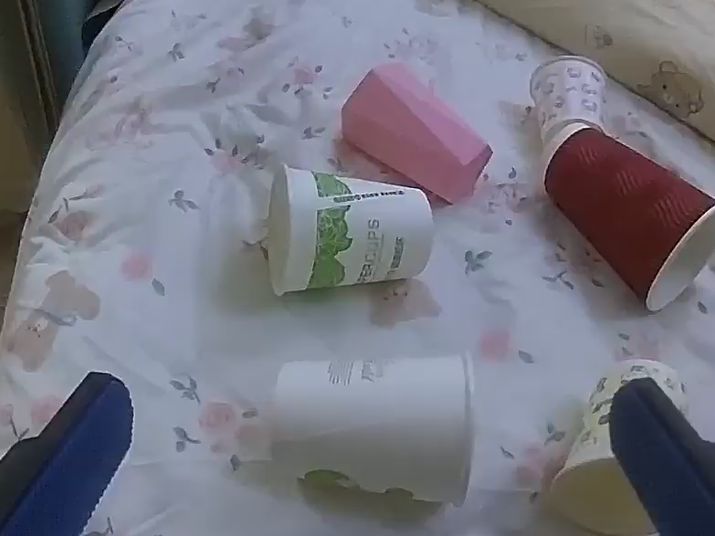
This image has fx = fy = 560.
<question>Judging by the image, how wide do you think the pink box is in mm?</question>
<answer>Approx. 59 mm</answer>
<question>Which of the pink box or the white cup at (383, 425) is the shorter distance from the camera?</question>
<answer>The white cup</answer>
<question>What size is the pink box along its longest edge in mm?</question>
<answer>Approx. 102 mm</answer>
